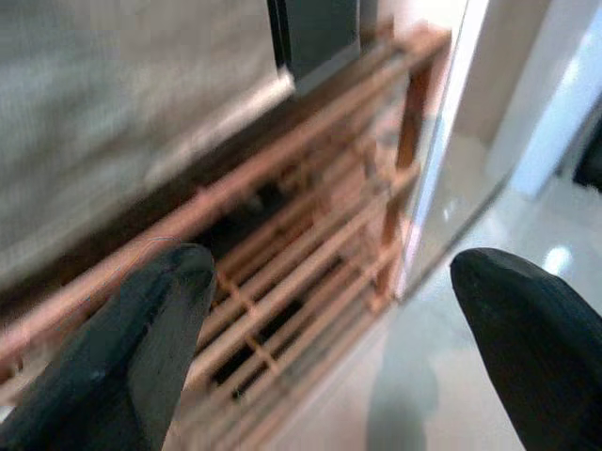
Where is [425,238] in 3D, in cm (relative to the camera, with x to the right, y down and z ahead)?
(25.1, 2.6, 79.4)

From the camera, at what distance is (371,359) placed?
0.81 m

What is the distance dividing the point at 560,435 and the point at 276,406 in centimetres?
78.6

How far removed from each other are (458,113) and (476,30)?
0.358ft

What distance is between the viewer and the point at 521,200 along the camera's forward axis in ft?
3.26

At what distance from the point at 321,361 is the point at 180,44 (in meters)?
0.72

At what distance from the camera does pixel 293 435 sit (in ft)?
2.44

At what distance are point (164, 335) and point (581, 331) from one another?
7.2 cm

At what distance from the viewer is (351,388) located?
785mm

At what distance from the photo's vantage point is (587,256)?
89.2 centimetres

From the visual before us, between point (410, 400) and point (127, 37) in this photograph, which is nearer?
point (127, 37)

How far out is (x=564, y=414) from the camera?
6.5 centimetres

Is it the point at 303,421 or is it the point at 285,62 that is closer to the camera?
the point at 285,62

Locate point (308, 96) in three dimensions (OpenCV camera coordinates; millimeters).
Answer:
(4, -108, 319)

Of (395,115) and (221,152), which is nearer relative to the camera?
(221,152)

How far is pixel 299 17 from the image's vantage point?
26.2 centimetres

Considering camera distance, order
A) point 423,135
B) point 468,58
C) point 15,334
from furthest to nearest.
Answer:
1. point 423,135
2. point 468,58
3. point 15,334

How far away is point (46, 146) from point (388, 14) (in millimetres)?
371

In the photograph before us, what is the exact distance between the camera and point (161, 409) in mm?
74

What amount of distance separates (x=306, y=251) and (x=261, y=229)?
0.260ft

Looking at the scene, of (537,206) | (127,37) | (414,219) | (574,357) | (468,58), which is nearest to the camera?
(574,357)

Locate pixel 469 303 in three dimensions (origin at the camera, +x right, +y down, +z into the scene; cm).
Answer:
(4.1, 1.9, 9.5)

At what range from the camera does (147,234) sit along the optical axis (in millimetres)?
260
